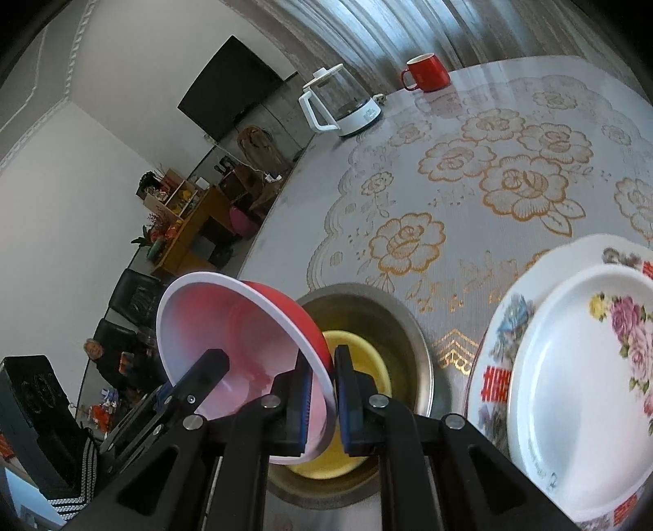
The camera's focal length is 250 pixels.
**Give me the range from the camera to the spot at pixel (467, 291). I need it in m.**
0.184 m

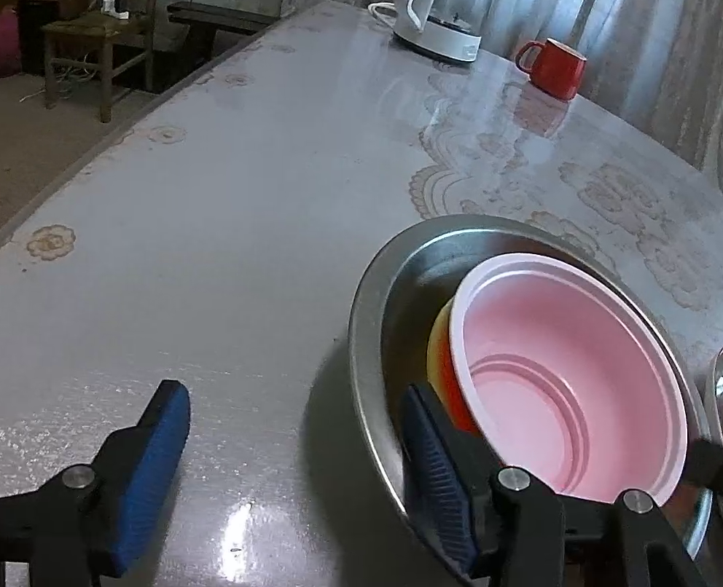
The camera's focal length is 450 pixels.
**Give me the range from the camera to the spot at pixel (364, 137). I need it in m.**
0.336 m

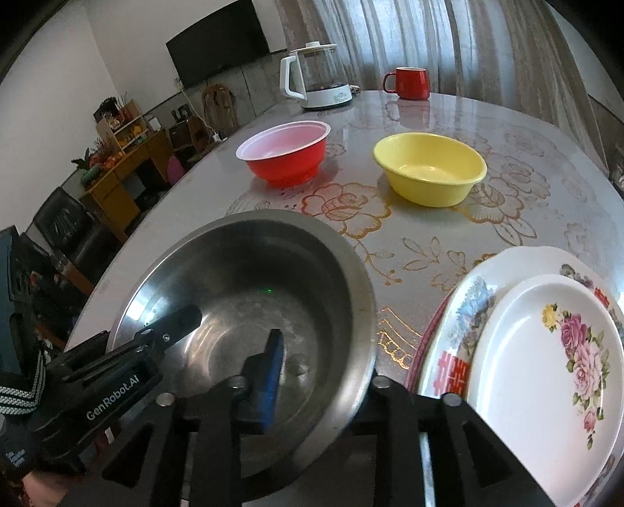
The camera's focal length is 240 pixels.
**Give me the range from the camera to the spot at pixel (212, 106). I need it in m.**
1.716 m

